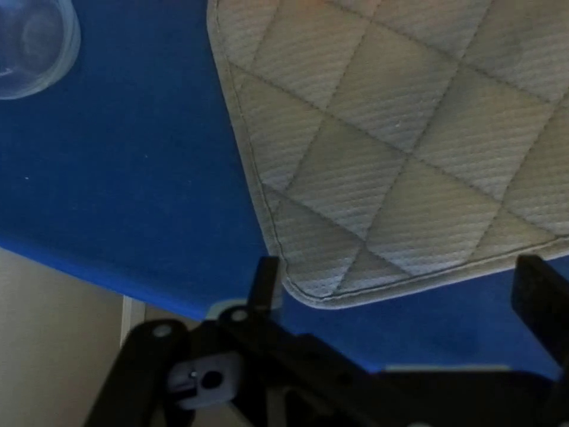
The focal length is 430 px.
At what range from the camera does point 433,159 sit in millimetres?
233

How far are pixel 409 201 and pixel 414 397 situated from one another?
170 mm

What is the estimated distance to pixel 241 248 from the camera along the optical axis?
0.28 meters

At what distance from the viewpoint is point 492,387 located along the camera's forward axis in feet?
0.29

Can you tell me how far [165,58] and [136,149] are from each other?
0.205 feet

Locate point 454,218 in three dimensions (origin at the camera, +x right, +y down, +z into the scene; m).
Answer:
(0.093, 0.003, 0.232)

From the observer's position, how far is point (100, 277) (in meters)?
0.32

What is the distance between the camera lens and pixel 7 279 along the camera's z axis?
1.02 metres

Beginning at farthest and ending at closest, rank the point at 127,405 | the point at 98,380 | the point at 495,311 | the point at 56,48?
the point at 98,380, the point at 56,48, the point at 495,311, the point at 127,405

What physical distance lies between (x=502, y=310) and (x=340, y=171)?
118 mm

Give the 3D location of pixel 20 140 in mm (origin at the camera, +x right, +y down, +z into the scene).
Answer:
(-191, -53, 333)

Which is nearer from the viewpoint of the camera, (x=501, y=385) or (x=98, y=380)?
(x=501, y=385)

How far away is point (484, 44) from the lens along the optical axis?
21.9 cm

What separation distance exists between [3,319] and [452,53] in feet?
3.73

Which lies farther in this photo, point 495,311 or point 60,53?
point 60,53

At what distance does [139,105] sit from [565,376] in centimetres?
28.2

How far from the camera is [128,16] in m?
0.29

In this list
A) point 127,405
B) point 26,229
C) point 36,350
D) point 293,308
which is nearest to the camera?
point 127,405

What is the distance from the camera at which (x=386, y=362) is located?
256mm

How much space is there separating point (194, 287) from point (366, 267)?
0.12 meters

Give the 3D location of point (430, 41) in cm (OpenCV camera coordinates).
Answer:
(7.8, -9.2, 22.7)

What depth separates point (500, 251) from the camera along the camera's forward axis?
22.6 centimetres

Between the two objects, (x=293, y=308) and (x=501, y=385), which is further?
(x=293, y=308)
